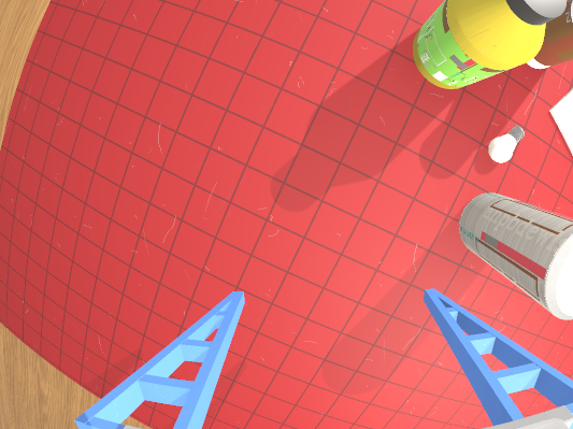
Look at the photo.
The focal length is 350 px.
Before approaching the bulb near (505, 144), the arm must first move 140 millimeters to the right and 65 millimeters up.
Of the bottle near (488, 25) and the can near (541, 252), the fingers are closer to the can.
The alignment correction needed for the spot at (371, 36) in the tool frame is 36 millimeters to the right and 148 millimeters up.
